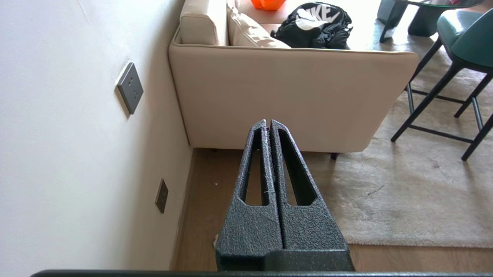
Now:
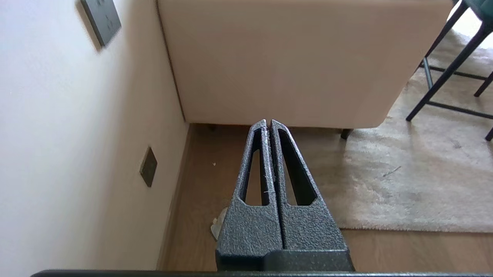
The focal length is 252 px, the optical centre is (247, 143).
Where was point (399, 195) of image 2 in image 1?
[381, 212]
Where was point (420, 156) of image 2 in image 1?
[401, 175]
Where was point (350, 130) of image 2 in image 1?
[339, 153]
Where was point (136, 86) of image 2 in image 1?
[153, 135]
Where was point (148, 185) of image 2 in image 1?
[161, 212]
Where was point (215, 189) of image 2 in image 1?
[217, 207]
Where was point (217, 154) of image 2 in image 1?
[219, 174]
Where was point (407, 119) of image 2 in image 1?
[392, 140]
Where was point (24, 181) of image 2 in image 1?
[88, 235]
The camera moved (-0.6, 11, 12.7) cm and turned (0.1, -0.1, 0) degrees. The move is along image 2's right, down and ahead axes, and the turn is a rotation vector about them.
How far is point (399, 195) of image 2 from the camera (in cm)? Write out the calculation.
Same point in image 1: (381, 212)
Lens distortion: small
With the camera's turn undone = (381, 212) rotated by (-0.1, 0.1, 0) degrees = (382, 213)
Shift in y = 213 − 195 = 18 px
Pixels from centre = 213 − 143 = 70 px
Depth = (focal length × move down − pixels from centre × move ahead) ÷ shift = (252 × 11 − 70 × 12.7) ÷ 18 = (2772 − 889) ÷ 18 = 1883 ÷ 18 = 104.6 cm
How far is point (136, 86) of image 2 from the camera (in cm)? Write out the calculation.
Same point in image 1: (153, 135)
Lens distortion: small
With the camera's turn undone = (153, 135) rotated by (-0.1, 0.1, 0) degrees = (154, 135)
Shift in y = 135 − 86 = 49 px
Pixels from centre = 135 − 143 = -8 px
Depth = (focal length × move down − pixels from centre × move ahead) ÷ shift = (252 × 11 − (-8) × 12.7) ÷ 49 = (2772 − (-101.6)) ÷ 49 = 2873.6 ÷ 49 = 58.6 cm
